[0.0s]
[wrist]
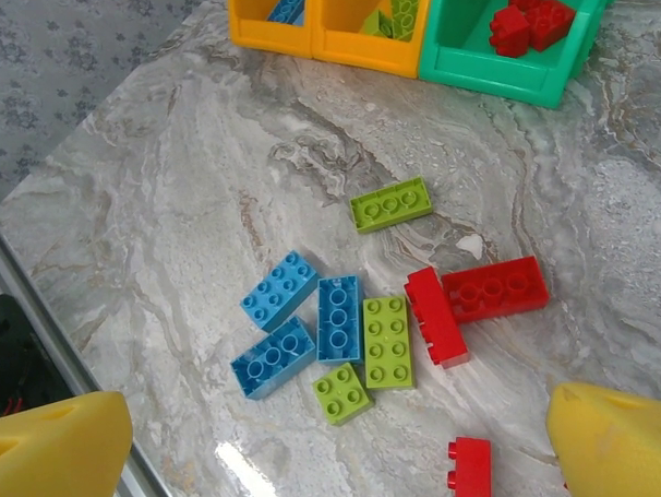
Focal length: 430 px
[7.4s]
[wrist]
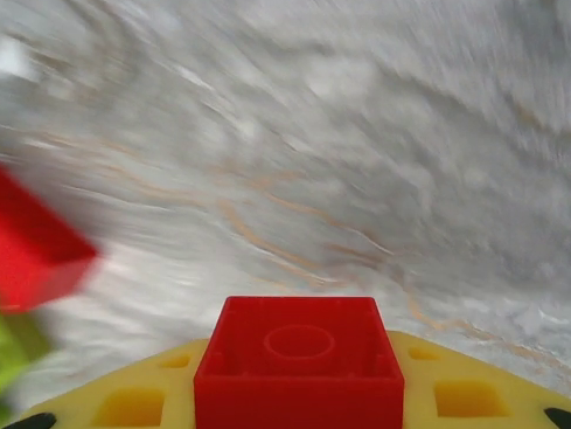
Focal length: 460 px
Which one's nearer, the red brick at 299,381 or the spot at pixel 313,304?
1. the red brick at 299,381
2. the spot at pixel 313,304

1.

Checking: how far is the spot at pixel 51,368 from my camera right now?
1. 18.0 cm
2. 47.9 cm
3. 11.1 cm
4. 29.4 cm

1.

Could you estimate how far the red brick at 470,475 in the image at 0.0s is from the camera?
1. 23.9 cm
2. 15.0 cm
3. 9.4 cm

1.

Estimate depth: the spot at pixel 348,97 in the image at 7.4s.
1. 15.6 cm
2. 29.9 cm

1.

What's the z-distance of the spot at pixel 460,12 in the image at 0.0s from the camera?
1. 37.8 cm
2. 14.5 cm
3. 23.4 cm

1.

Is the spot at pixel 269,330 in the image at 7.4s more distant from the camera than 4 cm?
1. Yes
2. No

1.

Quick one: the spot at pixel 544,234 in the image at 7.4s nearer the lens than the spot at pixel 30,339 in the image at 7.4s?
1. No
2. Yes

2.

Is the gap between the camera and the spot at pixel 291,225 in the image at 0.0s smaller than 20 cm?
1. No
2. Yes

1.

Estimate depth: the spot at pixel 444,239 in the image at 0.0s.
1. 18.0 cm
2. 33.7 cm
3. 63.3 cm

2.

